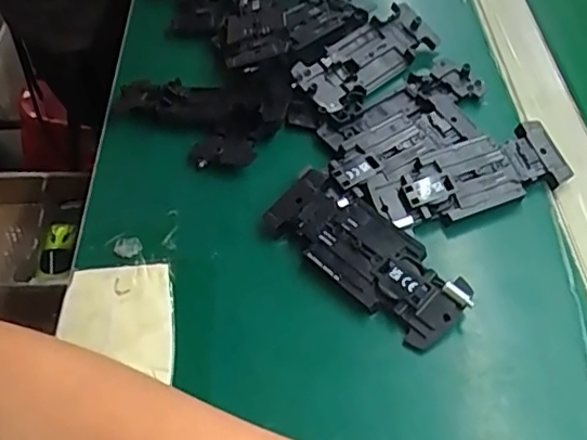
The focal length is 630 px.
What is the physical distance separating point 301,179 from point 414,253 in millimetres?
86

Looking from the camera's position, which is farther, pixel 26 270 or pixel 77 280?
pixel 26 270

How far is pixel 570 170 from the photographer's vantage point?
398mm

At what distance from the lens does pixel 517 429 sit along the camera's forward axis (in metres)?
0.31

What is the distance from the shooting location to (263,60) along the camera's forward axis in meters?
0.45

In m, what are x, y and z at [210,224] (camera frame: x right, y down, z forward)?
(-0.052, 0.003, 0.393)

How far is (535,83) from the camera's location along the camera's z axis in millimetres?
458

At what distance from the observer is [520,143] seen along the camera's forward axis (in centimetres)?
40.2

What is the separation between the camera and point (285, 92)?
0.44 meters

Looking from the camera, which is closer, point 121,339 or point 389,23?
point 121,339

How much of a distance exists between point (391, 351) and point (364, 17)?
0.894ft

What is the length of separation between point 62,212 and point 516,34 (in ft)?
1.68

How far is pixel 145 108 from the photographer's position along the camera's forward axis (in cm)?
45.6

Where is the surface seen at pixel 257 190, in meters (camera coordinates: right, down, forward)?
(-0.023, -0.019, 0.403)

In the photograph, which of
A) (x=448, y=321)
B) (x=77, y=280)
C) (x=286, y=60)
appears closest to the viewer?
(x=448, y=321)

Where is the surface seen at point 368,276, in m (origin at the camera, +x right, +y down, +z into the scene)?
(0.042, 0.032, 0.352)

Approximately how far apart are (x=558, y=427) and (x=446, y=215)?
13.3cm

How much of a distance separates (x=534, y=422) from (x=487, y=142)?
17.4 centimetres

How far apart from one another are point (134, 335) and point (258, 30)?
24.4cm

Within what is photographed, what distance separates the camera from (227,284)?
0.38m

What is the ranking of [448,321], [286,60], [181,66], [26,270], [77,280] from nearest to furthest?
[448,321] → [77,280] → [286,60] → [181,66] → [26,270]

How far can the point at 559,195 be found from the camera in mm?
394

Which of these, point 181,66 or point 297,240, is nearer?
point 297,240
